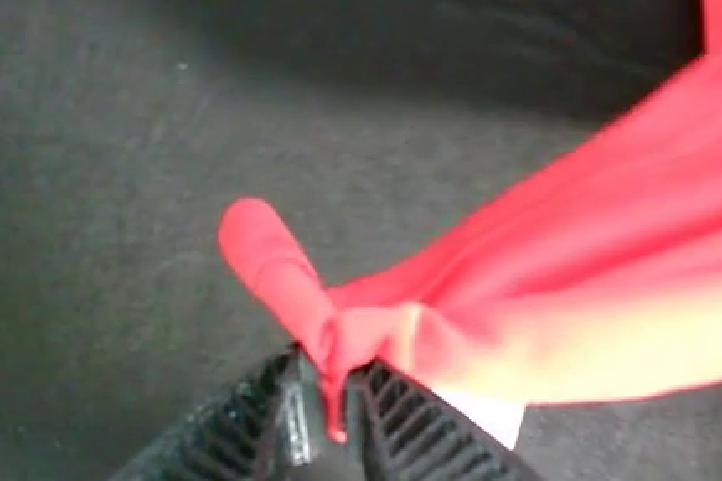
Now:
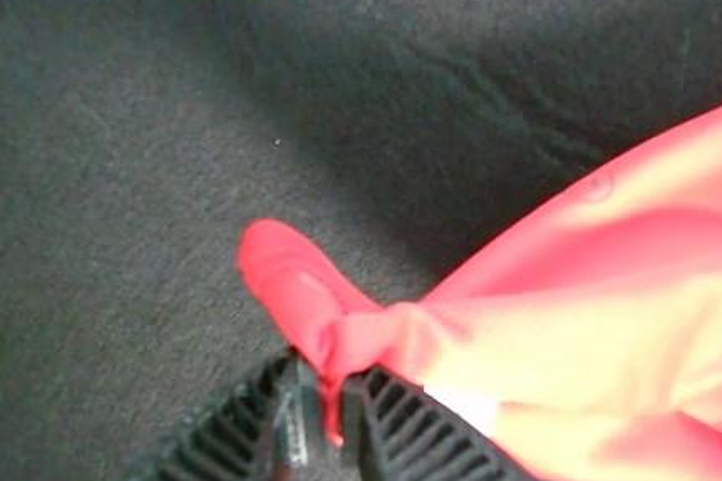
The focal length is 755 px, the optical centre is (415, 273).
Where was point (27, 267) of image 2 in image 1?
[3, 239]
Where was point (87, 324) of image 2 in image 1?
[72, 274]
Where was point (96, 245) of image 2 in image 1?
[54, 204]
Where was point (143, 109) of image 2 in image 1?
[49, 68]
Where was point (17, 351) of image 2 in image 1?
[22, 312]
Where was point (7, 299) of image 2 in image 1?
out of view
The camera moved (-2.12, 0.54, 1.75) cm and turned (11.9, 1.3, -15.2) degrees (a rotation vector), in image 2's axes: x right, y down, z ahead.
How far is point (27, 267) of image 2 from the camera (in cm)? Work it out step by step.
Same point in image 1: (3, 239)
Lens distortion: small
With the camera's turn undone = (3, 239) rotated by (-11.9, -1.3, 15.2) degrees = (-15, 284)
Shift in x = -15 - 27 = -42 px
Pixels from centre = -15 - 415 = -430 px
Depth = (focal length * move right - pixels from centre * move ahead) / shift = (755 * (-2.12) - (-430) * 1.75) / (-42) = (-1600.6 - (-752.5)) / (-42) = -848.1 / (-42) = 20.2 cm
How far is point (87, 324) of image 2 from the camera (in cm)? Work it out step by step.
Same point in image 1: (72, 274)
Lens distortion: small
With the camera's turn undone = (72, 274) rotated by (-11.9, -1.3, 15.2) degrees = (39, 337)
Shift in x = 39 - 87 = -48 px
Pixels from centre = 39 - 415 = -376 px
Depth = (focal length * move right - pixels from centre * move ahead) / shift = (755 * (-2.12) - (-376) * 1.75) / (-48) = (-1600.6 - (-658)) / (-48) = -942.6 / (-48) = 19.6 cm
